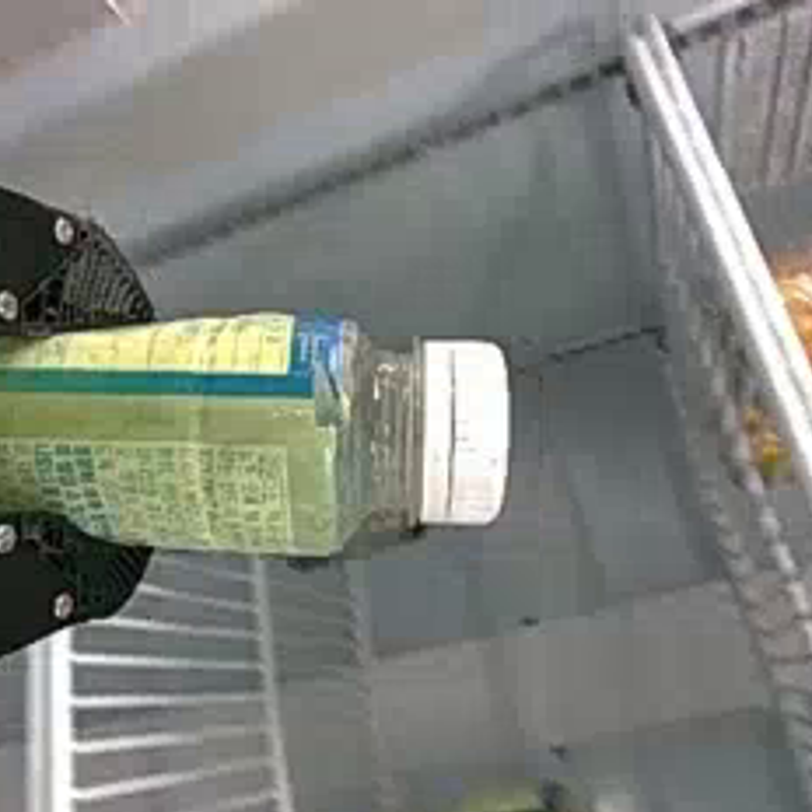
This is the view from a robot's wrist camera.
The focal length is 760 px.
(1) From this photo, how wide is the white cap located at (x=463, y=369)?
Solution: 17 mm
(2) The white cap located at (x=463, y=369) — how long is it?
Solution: 38 mm
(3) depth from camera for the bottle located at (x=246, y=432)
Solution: 146 mm
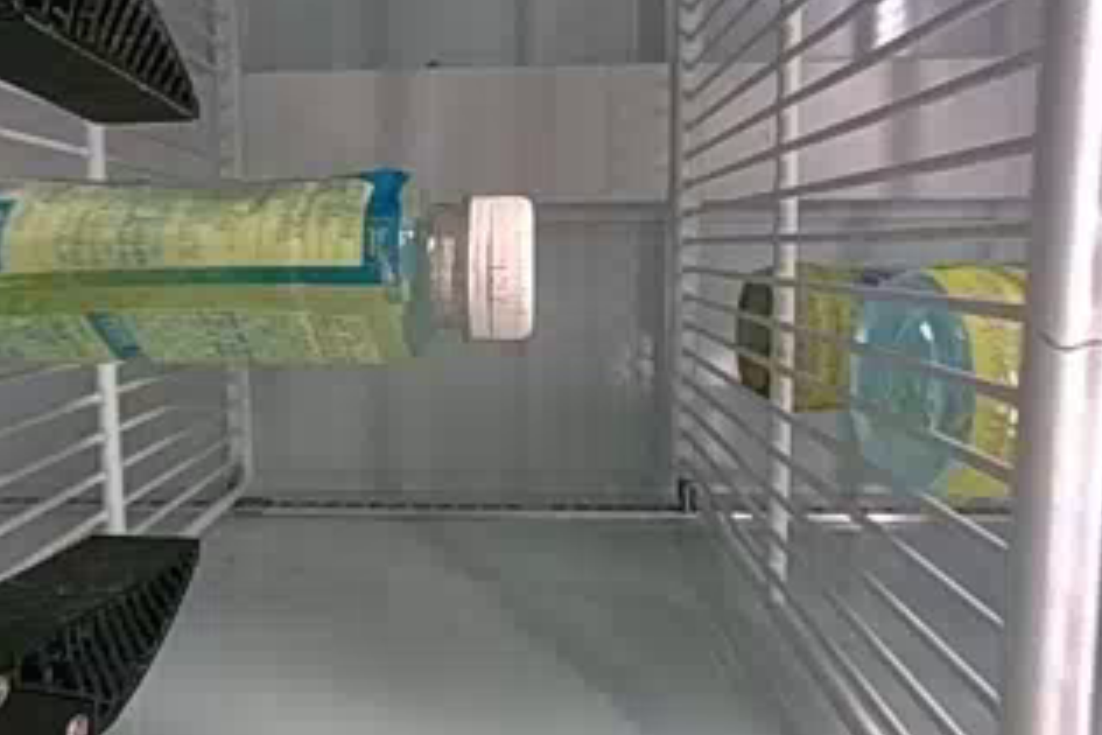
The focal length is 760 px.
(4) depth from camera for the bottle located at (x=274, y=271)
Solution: 193 mm
